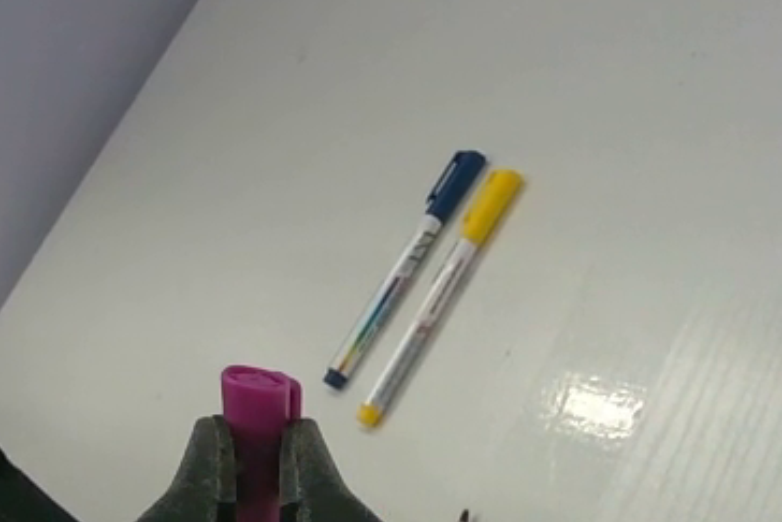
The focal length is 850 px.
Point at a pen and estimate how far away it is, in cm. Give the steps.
Pixel: (465, 166)
Endpoints: (329, 383), (475, 150)
Apparent span = sqrt((475 - 329)^2 + (383 - 150)^2) = 275 px
Actual span: about 13.9 cm
Depth = focal length * actual span / apparent span = 850 * 13.9 / 275 = 43.0 cm
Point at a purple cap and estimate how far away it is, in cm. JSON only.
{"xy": [261, 400], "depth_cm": 13.8}
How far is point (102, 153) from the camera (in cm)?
78.0
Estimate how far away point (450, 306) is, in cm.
39.7
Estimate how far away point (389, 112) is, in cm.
50.7
